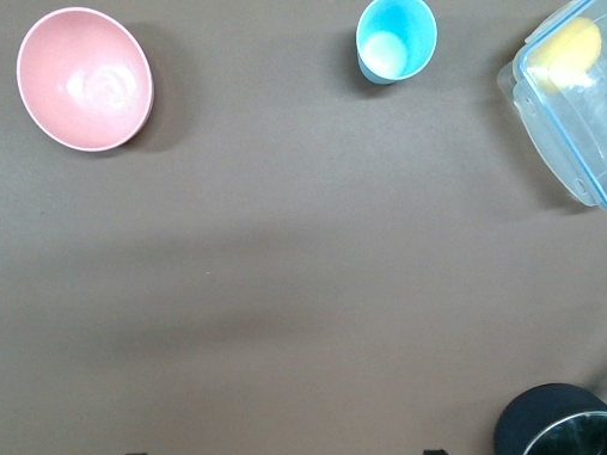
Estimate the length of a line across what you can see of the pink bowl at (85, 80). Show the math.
Real span ≈ 13.5 cm
Opposite edges: (27, 108), (142, 50)
Span in pixels = sqrt((142 - 27)^2 + (108 - 50)^2) = 129 px
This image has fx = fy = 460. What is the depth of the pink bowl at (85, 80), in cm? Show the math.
Depth = focal length * real span / span in pixels = 460 * 13.5 / 129 = 48.1 cm
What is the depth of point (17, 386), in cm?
59.6
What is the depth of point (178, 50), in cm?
50.6
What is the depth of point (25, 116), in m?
0.518
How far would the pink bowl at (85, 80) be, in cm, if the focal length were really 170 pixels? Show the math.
Depth = focal length * real span / span in pixels = 170 * 13.5 / 129 = 17.8 cm
